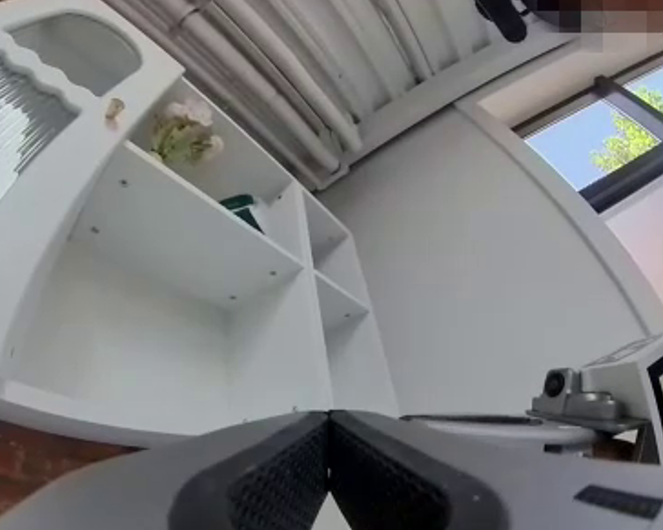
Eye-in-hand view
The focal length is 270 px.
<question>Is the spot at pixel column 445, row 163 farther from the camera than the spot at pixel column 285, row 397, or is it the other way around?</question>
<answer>The spot at pixel column 445, row 163 is further away.</answer>
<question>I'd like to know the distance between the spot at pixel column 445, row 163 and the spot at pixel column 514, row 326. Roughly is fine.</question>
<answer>That's roughly 89 cm.</answer>
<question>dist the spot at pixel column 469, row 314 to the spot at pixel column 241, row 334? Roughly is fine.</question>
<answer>79 cm or so.</answer>
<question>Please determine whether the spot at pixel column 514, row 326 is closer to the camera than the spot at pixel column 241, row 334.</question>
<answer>no</answer>
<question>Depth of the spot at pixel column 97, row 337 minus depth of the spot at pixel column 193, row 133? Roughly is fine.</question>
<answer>About -12 cm.</answer>
